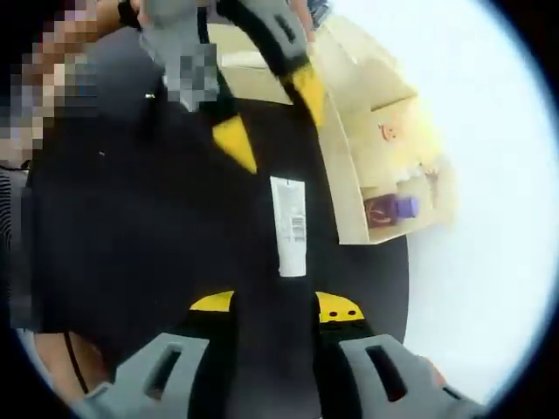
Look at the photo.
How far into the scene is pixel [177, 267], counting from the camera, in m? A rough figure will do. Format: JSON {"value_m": 0.16}
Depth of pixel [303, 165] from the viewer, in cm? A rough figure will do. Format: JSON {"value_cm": 24}
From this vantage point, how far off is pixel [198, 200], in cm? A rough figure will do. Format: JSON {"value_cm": 18}
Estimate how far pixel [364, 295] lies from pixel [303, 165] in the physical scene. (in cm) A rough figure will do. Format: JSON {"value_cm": 23}
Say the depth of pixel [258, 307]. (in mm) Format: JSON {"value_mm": 184}
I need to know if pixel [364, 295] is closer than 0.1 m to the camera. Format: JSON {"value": false}
